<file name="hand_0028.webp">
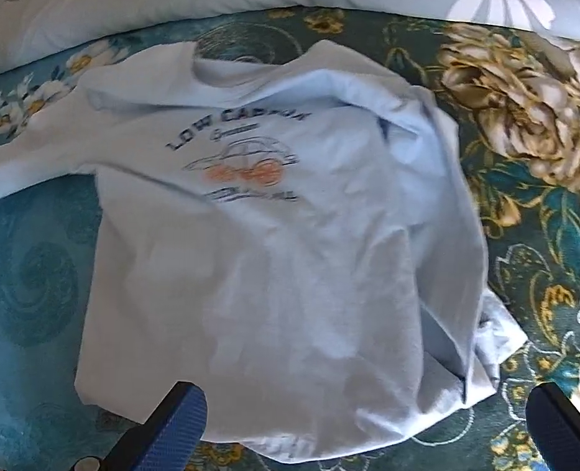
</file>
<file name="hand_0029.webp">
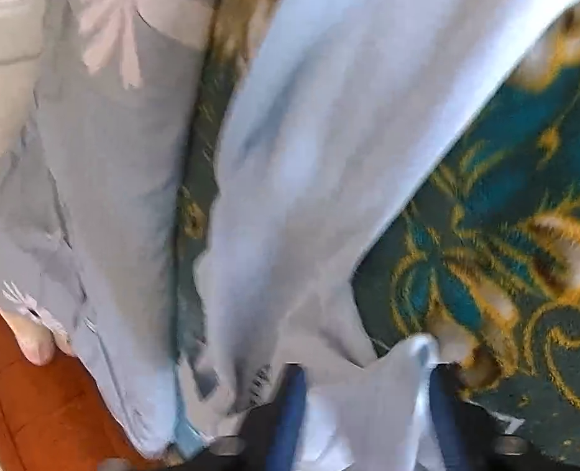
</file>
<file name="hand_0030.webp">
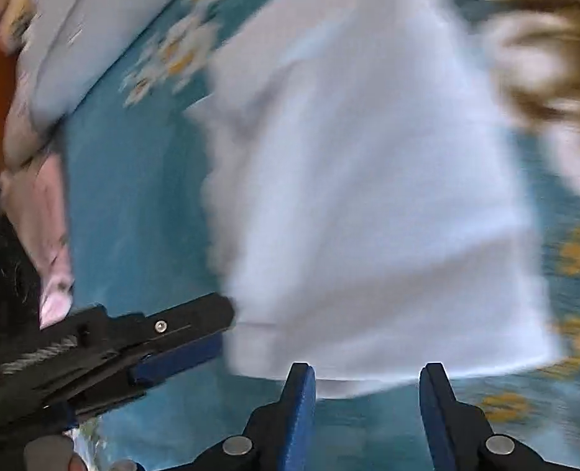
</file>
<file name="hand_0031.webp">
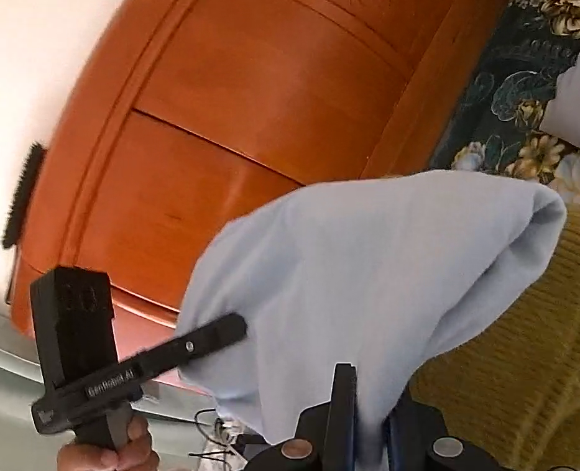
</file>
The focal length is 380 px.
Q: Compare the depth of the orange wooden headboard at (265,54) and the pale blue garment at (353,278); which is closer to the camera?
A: The pale blue garment
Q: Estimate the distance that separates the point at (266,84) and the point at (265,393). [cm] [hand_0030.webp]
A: 20.6 cm
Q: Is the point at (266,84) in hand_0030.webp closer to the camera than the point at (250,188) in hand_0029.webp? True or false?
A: False
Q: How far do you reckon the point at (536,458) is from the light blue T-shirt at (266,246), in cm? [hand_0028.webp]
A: 31.8 cm
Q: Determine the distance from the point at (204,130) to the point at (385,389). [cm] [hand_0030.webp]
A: 23.5 cm
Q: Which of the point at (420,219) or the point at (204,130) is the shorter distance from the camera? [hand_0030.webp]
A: The point at (420,219)
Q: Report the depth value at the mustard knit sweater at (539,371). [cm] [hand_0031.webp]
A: 14.7 cm
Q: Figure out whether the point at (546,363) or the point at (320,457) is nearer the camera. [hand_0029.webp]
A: The point at (546,363)
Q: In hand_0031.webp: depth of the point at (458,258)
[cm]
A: 8.8 cm
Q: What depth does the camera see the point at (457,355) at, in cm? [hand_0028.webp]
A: 24.7 cm
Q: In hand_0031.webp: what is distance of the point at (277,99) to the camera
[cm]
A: 56.5 cm
